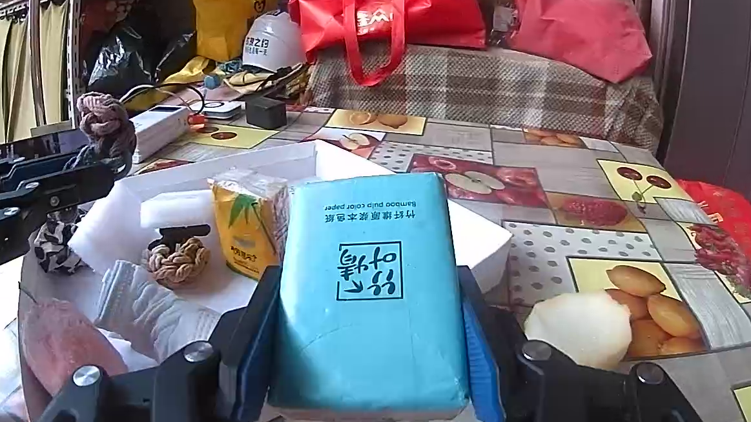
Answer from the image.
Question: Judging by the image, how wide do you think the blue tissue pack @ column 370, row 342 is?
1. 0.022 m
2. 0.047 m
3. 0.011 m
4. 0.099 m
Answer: 2

